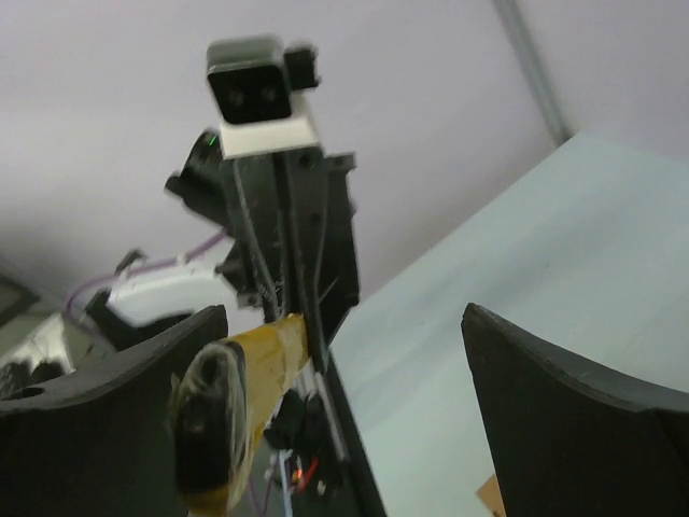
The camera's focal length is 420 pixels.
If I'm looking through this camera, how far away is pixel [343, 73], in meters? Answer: About 0.766 meters
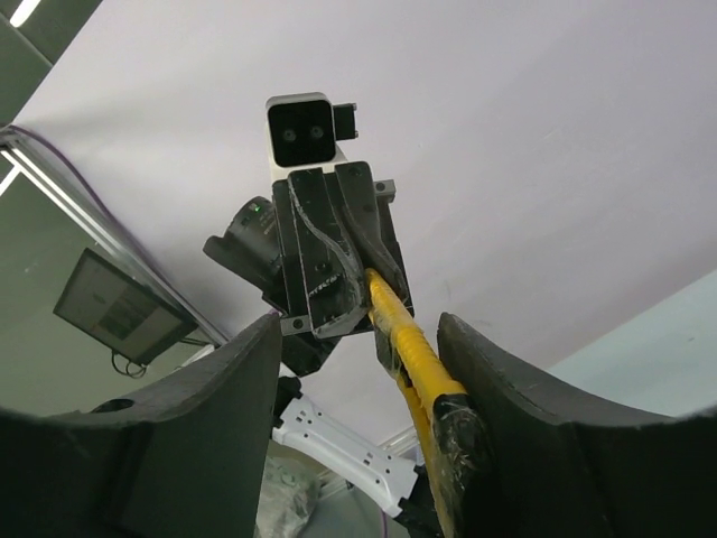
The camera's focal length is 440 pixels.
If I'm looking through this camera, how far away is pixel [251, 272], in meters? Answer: About 0.353 meters
